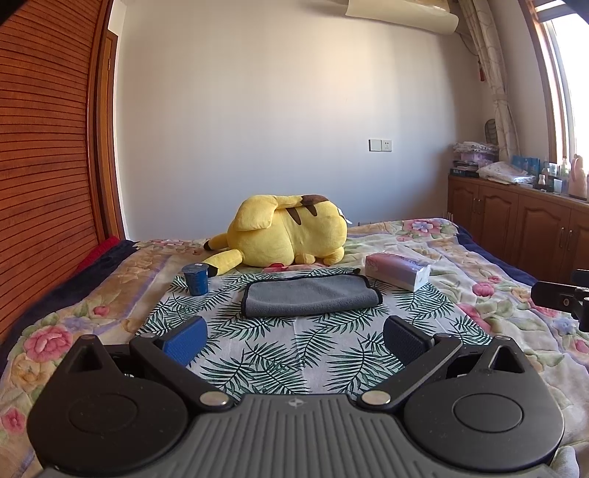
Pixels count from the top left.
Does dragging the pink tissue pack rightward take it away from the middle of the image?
yes
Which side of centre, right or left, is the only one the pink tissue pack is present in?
right
